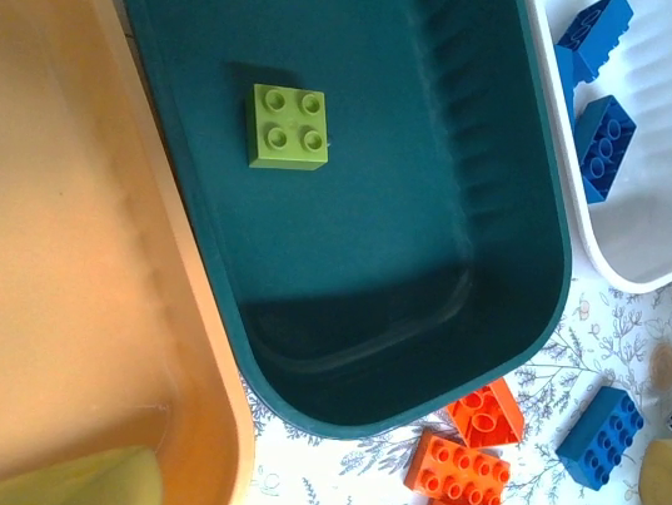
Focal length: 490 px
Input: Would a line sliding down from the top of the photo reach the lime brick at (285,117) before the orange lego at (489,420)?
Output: yes
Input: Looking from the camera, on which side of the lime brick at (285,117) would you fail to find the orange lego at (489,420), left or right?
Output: left
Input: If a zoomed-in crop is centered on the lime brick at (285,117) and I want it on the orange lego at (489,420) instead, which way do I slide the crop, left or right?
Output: right
